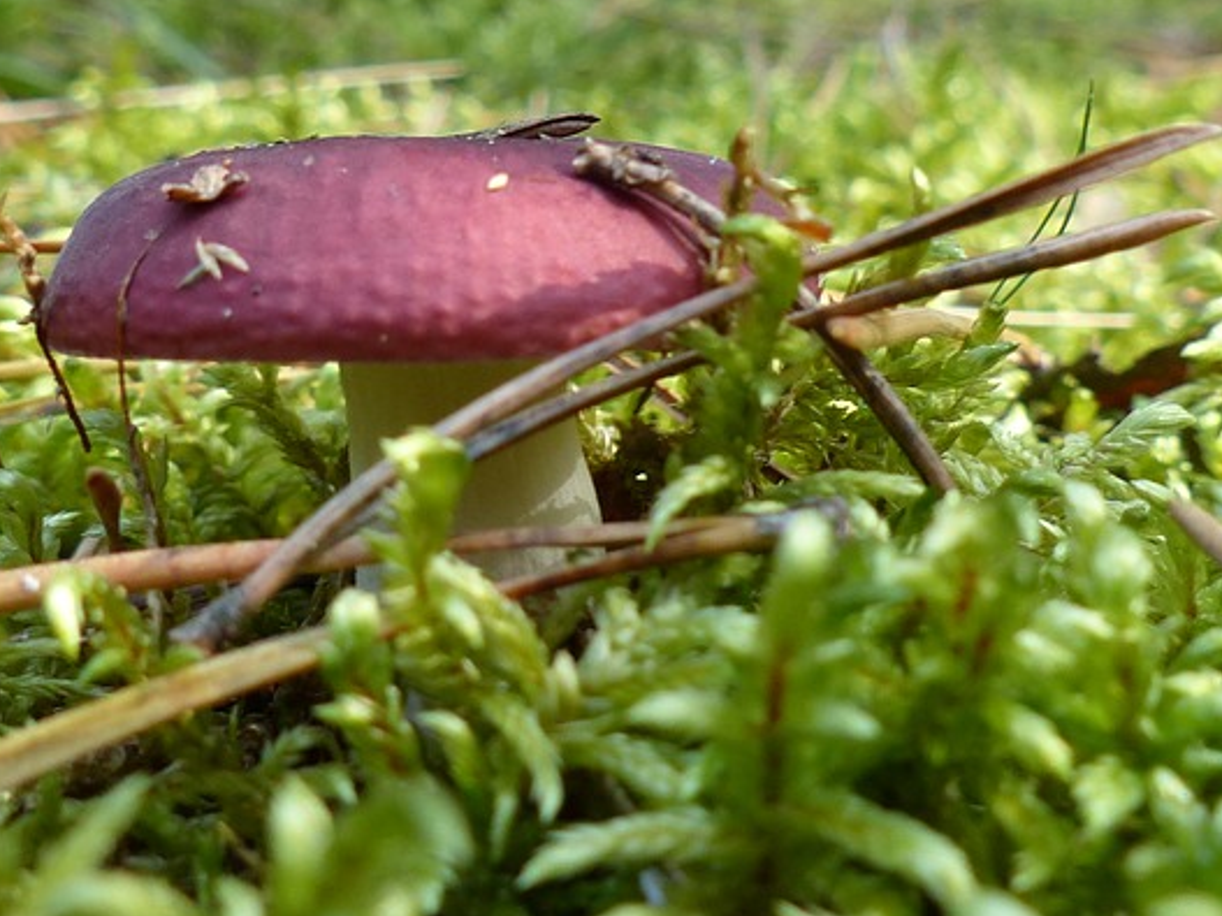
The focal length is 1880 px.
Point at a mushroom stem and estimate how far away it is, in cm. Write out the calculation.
Pixel: (490, 481)
Opposite edges: (348, 360), (585, 522)
Span in pixels = sqrt((585 - 348)^2 + (522 - 360)^2) = 287 px
Physical span ≈ 2.3 cm
Depth = focal length * physical span / span in pixels = 1880 * 2.3 / 287 = 15.1 cm
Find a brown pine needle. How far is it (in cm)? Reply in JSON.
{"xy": [84, 571], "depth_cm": 13.3}
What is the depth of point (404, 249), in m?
0.127
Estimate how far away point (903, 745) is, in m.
0.121
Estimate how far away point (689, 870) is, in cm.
11.7
